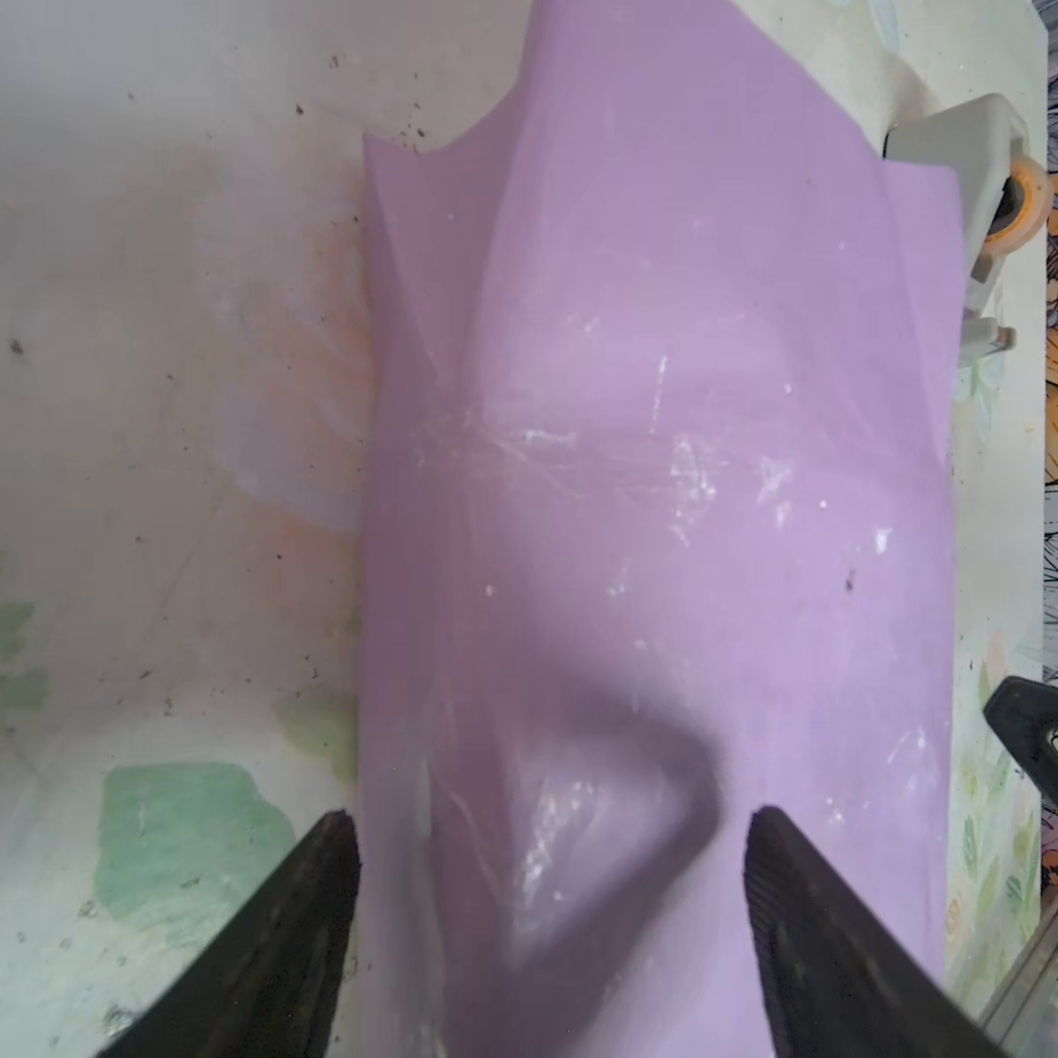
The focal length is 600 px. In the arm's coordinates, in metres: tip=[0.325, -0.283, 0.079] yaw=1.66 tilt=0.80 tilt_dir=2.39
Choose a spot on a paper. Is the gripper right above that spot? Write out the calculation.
Paper: at (644, 460)
Spot straight below the gripper: (550, 853)
Offset right in the image ≈ 0.004 m
Offset up in the image ≈ 0.057 m
Image right, in the arm's axes = (cos(yaw), sin(yaw)) = (cos(1.66), sin(1.66)) = (-0.089, 0.996)
Image up, in the arm's axes = (-sin(yaw), cos(yaw)) = (-0.996, -0.089)
Move = offset right × image right + offset up × image up = 0.004 × (-0.089, 0.996) + 0.057 × (-0.996, -0.089) = (-0.057, -0.001) m
New position = tip + move = (0.325, -0.283) + (-0.057, -0.001) = (0.268, -0.284) m
Length of the move = √((-0.057)² + (-0.001)²) = 0.057 m
Lined up (within 0.02 m)? 0.057 ≥ 0.02, so no
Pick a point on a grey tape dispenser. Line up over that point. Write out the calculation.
Grey tape dispenser: at (984, 182)
Spot straight below the gripper: (550, 853)
Offset right in the image ≈ 0.270 m
Offset up in the image ≈ 0.200 m
Image right, in the arm's axes = (cos(yaw), sin(yaw)) = (cos(1.66), sin(1.66)) = (-0.089, 0.996)
Image up, in the arm's axes = (-sin(yaw), cos(yaw)) = (-0.996, -0.089)
Move = offset right × image right + offset up × image up = 0.270 × (-0.089, 0.996) + 0.200 × (-0.996, -0.089) = (-0.223, 0.251) m
New position = tip + move = (0.325, -0.283) + (-0.223, 0.251) = (0.102, -0.032) m
Length of the move = √((-0.223)² + 0.251²) = 0.336 m
Lined up already (within 0.02 m)? 0.336 ≥ 0.02, so no
